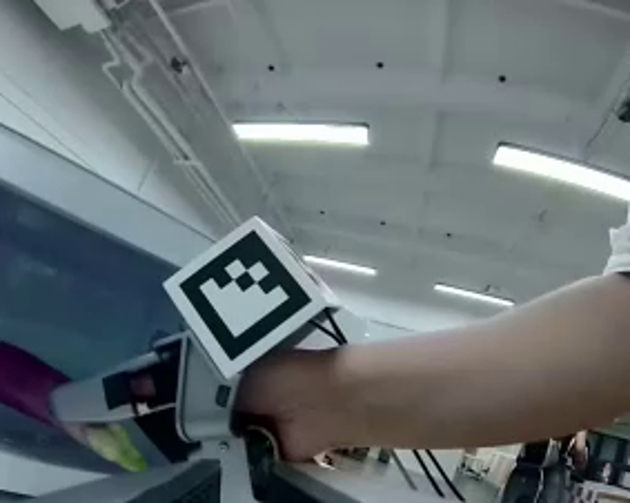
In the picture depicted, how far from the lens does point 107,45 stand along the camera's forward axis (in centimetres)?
227.6

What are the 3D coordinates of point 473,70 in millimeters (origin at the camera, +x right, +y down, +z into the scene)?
(1365, -1542, 2720)

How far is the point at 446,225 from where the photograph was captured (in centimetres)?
492.3

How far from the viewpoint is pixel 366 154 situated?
4.065 metres

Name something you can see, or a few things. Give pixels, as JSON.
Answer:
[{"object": "eggplant", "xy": [14, 386]}]

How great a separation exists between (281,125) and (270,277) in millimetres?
2912

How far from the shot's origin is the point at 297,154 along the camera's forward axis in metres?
4.394

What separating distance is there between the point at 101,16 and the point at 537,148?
3953 mm

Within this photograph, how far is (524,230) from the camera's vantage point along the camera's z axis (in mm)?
4380

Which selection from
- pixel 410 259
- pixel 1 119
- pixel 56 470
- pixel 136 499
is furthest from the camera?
pixel 410 259

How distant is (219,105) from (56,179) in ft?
10.382

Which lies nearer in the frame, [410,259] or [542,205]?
[542,205]

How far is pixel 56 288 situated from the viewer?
1.256 ft

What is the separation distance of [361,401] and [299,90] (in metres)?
3.737

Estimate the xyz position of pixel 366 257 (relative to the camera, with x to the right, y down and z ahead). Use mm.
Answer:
(943, 94, 6297)

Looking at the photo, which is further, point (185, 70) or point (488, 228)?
point (488, 228)

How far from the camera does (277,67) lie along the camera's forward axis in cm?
323.1

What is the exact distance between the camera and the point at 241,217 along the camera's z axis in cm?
492.0
